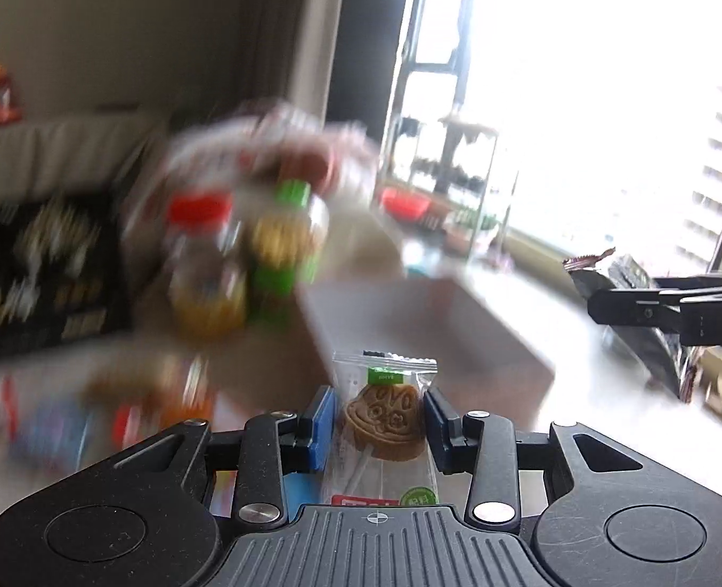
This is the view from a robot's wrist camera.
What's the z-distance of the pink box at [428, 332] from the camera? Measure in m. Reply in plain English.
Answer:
The distance between the lens and the pink box at [428, 332] is 0.47 meters.
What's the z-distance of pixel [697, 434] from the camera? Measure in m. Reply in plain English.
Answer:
The distance between the lens and pixel [697, 434] is 1.11 meters.
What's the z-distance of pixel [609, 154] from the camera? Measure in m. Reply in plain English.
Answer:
The distance between the lens and pixel [609, 154] is 1.92 meters.
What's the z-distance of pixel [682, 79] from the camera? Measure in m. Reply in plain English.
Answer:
The distance between the lens and pixel [682, 79] is 1.40 meters.
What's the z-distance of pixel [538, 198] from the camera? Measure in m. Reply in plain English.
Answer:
The distance between the lens and pixel [538, 198] is 2.33 meters.
